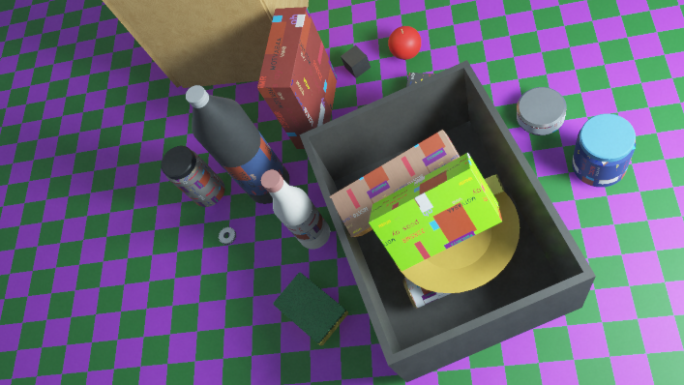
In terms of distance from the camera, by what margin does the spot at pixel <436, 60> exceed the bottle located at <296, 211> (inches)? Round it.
Looks like 9 inches.
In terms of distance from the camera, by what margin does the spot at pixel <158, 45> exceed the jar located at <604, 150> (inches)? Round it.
Looks like 11 inches.
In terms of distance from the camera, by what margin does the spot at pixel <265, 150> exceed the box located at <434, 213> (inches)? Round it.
Looks like 8 inches.
